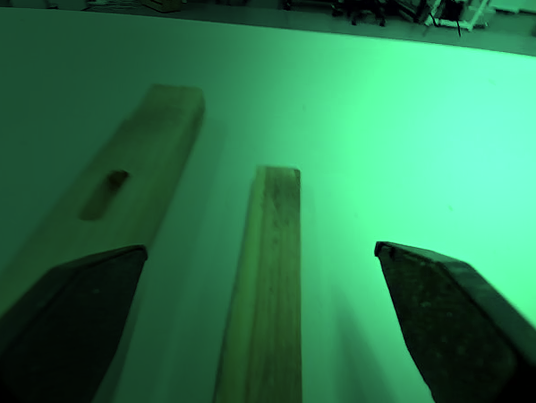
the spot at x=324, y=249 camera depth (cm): 13.3
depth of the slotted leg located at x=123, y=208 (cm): 11.5
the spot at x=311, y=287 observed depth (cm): 11.9
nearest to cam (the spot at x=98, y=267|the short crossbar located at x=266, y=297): spot at x=98, y=267
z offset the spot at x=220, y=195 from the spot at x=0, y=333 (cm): 10.5
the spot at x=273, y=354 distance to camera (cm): 8.4
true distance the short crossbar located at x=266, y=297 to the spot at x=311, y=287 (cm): 3.1
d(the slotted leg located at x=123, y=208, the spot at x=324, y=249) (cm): 9.3
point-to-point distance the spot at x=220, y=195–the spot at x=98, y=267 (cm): 8.7
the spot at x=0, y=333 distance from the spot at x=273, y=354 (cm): 6.7
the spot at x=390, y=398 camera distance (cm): 9.2
